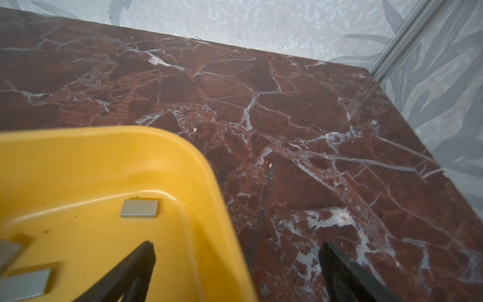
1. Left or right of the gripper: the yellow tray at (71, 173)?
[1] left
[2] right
1
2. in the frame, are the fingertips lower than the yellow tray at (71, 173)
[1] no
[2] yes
2
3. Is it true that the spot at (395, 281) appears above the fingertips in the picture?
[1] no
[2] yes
1
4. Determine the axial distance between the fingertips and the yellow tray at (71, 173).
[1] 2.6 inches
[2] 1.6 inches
2
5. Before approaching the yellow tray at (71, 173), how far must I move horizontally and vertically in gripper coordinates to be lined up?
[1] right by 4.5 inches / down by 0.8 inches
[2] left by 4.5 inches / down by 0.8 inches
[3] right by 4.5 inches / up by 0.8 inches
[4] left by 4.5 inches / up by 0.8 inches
4
